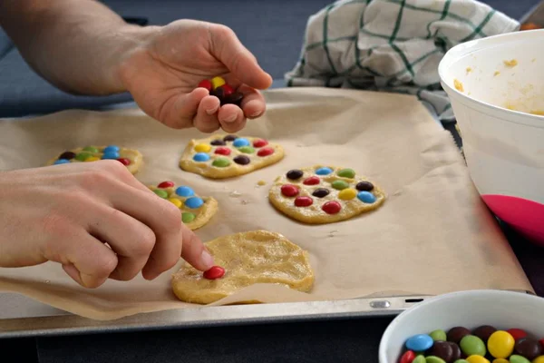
Input: What's the distance to the raw cookie dough at (246,267) from the camera position, in inches?
Output: 30.1
Input: If I'm looking through this camera, how far away is the point at (534,306), in inches?
Output: 24.4
Input: Say the depth of the point at (4,141). Measure in inches.
Output: 37.2
Input: Who's closer to the camera, the point at (248,258) or the point at (264,150)?
Output: point at (248,258)
Input: Estimate the real-world distance between the point at (264,150) and the raw cookie dough at (246,267). Measure in inches.
Output: 7.5
